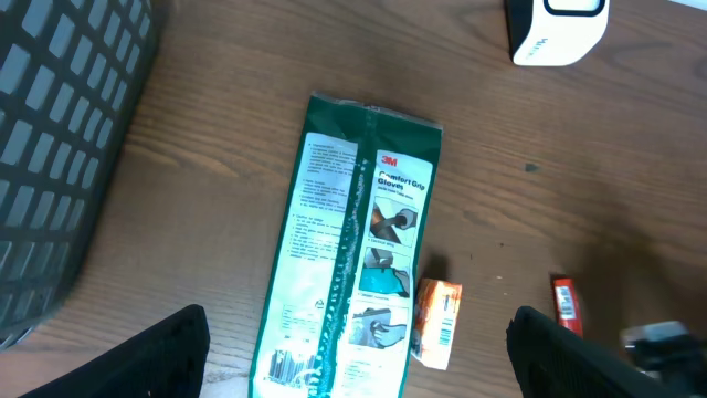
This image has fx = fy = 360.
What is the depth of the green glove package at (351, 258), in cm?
33.2
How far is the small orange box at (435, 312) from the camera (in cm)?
31.0
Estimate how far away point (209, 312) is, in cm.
34.1
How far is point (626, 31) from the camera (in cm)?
46.2
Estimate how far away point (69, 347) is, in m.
0.321
